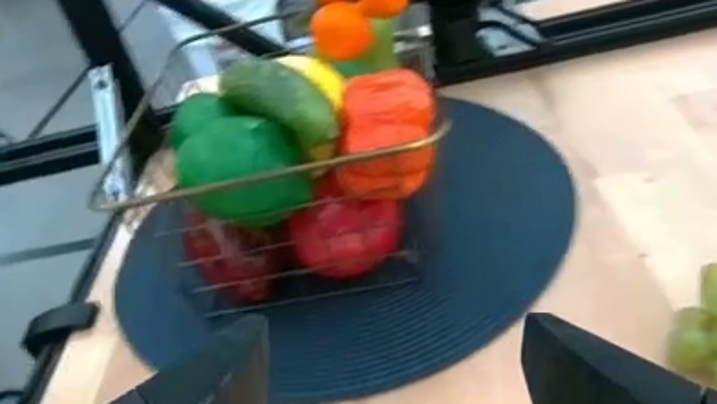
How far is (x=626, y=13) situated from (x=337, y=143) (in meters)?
0.453

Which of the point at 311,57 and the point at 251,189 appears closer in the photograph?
the point at 251,189

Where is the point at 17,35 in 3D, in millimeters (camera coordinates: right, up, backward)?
(-2387, 1161, -4076)

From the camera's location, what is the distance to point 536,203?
17.52 inches

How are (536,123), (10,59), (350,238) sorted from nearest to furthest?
(350,238)
(536,123)
(10,59)

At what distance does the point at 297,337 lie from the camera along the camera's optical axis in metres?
0.388

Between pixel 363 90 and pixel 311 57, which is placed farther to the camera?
pixel 311 57

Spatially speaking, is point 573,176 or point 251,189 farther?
point 573,176

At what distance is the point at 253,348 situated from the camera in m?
0.088

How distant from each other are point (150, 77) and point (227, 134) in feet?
1.030

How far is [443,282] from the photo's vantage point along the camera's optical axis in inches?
15.79

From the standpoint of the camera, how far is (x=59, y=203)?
7.702 ft

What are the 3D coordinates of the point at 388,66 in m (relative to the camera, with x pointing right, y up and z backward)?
(0.021, 0.095, -0.424)

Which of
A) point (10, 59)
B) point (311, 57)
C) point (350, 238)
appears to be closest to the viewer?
point (350, 238)

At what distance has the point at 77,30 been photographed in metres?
0.578

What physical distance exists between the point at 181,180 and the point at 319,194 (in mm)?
84

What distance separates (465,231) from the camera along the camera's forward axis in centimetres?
43.7

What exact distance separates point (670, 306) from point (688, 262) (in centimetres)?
4.1

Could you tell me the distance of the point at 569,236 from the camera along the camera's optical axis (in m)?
0.413

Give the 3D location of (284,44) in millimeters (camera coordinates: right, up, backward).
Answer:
(-77, 161, -613)

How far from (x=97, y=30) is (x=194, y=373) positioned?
1.935ft

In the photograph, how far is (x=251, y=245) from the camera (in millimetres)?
392

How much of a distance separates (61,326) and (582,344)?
44.6 cm
